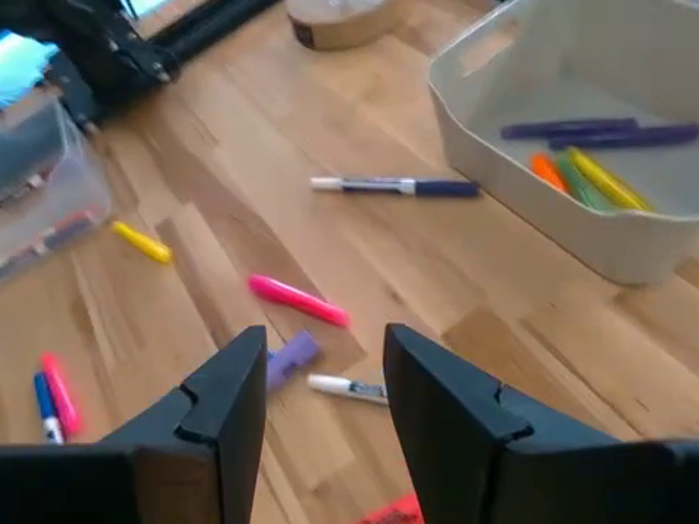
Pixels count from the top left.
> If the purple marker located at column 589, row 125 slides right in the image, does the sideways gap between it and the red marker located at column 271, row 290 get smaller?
no
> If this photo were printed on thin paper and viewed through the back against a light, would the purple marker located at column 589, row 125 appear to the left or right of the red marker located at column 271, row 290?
left
